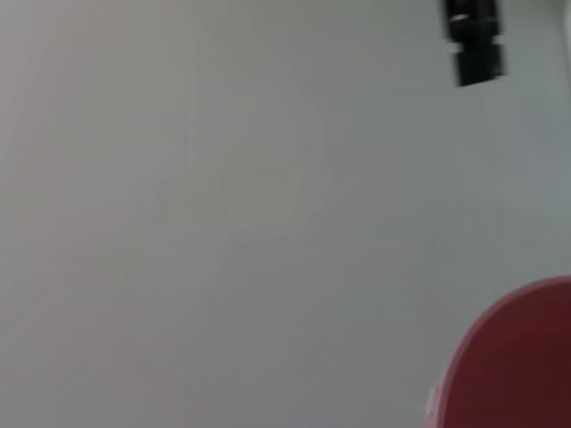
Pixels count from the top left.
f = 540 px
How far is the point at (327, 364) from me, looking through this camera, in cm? Its depth is about 46.9cm.
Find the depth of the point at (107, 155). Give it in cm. Approximately 52.2cm.
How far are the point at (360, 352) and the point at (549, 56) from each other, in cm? It's about 41.3cm.
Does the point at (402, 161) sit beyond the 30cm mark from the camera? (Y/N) Y
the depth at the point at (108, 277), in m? About 0.496m.
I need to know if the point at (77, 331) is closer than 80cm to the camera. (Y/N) Y
